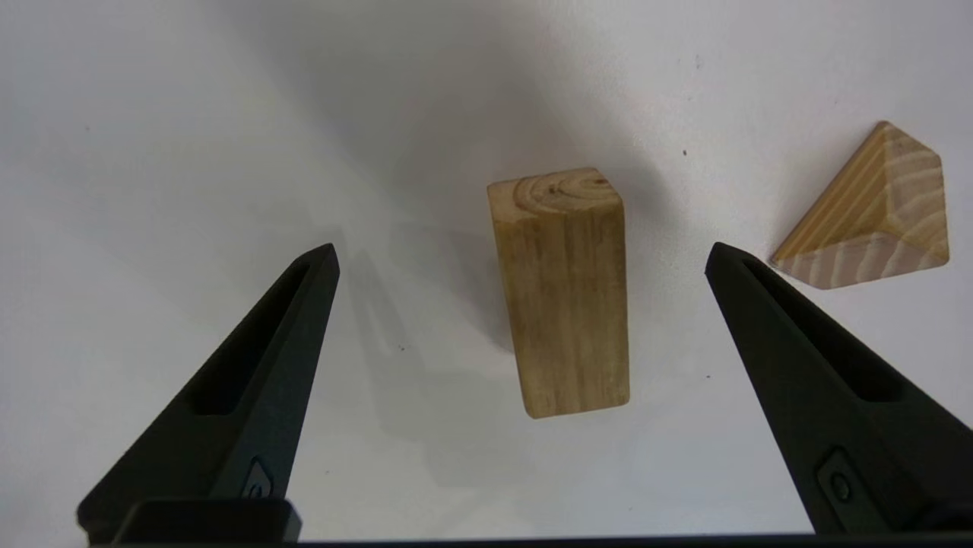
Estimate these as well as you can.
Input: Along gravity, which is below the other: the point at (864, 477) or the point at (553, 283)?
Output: the point at (553, 283)
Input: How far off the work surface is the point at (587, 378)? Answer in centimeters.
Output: 2.9 centimetres
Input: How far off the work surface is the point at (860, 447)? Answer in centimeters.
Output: 8.6 centimetres
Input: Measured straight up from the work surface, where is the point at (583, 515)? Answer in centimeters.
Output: 0.0 centimetres
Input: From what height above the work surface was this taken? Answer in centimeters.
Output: 13.2 centimetres
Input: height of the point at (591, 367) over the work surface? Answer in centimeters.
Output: 3.0 centimetres
